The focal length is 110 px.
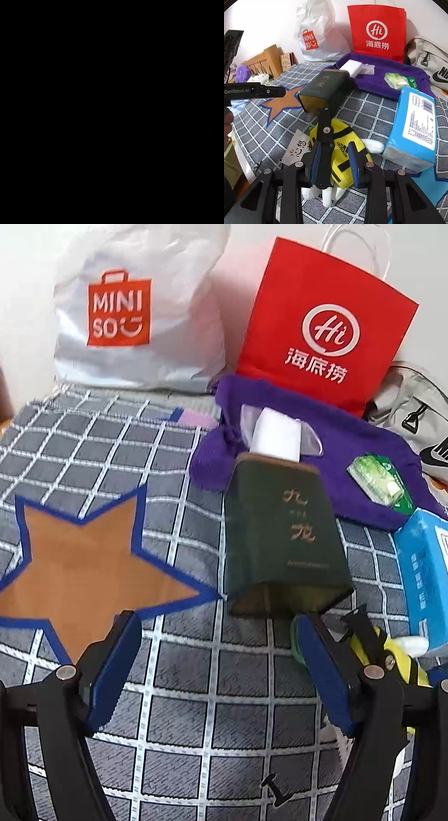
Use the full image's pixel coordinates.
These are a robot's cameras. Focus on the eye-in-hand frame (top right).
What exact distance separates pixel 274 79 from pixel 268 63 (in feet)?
0.656

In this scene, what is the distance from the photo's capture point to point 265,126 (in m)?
0.246

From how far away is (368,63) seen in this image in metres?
0.389

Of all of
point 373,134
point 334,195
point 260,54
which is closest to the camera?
point 334,195

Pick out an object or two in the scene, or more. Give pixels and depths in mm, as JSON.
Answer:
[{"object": "purple towel", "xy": [382, 75], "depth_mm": 330}, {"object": "dark green box", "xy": [325, 89], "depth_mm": 210}, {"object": "blue tissue pack", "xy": [416, 124], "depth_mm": 133}, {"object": "green tissue pack", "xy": [396, 81], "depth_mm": 258}, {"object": "white sponge", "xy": [352, 67], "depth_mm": 315}, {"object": "white packet", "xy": [298, 148], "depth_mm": 153}]

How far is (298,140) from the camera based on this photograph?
0.162 meters

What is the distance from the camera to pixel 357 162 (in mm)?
78

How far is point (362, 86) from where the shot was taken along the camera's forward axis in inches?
10.64

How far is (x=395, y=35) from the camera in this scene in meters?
0.274

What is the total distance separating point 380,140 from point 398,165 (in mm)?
62

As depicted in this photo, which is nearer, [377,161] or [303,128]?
[377,161]

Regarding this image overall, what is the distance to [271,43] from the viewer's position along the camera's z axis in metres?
0.728

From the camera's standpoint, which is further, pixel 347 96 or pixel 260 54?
pixel 260 54

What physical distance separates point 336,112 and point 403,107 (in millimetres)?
144

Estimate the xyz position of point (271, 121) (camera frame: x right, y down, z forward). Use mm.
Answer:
(-181, 24, 256)

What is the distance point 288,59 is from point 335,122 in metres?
0.826

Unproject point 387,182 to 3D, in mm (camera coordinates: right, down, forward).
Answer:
(39, 52, 59)

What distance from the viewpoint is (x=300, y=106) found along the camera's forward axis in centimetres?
27.7
